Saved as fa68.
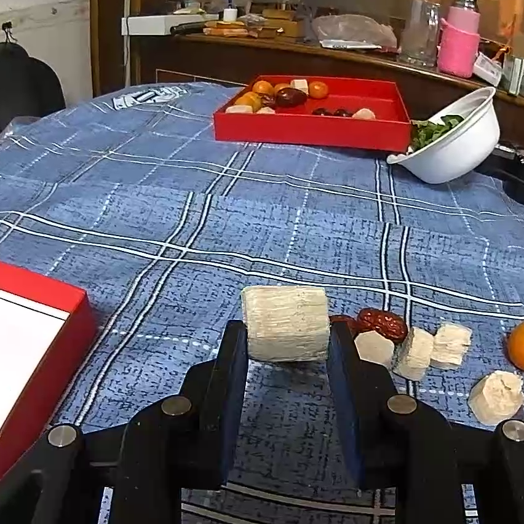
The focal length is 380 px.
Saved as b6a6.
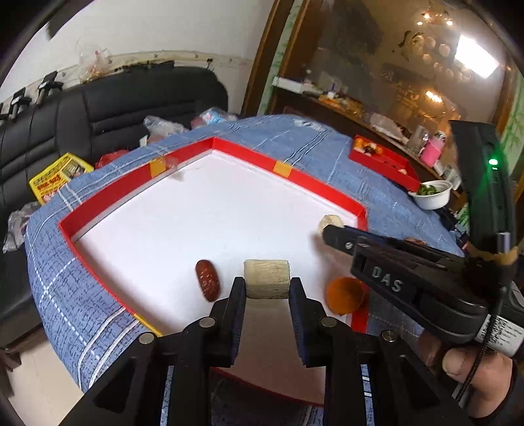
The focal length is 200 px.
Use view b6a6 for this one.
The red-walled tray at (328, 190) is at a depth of 28.0 centimeters.
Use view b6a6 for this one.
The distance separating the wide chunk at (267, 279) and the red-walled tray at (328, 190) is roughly 20.9 centimeters.
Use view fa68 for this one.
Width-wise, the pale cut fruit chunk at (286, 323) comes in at 2.6 centimeters.
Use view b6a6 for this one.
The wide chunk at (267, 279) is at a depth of 11.4 centimeters.
